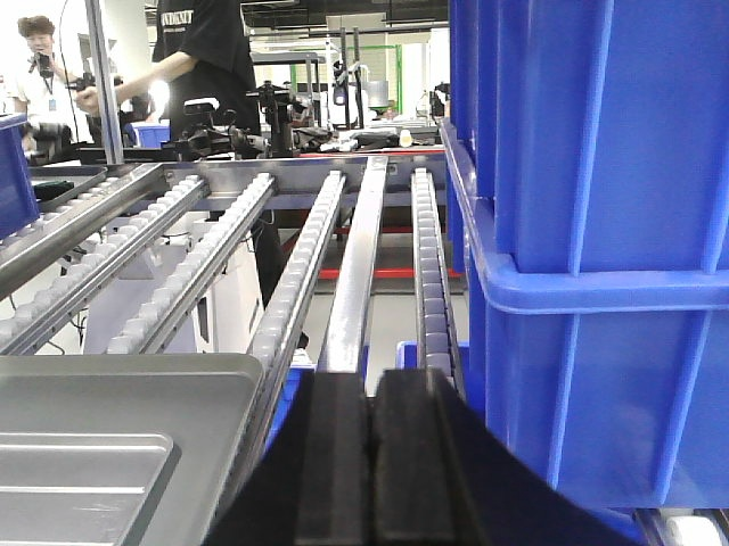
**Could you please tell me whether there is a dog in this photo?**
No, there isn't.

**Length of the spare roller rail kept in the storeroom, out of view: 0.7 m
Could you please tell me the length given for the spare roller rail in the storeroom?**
0.7 m

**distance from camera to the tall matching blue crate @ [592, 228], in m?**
0.278

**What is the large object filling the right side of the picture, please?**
Plastic crates

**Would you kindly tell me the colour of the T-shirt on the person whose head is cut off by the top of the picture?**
The T-shirt is black.

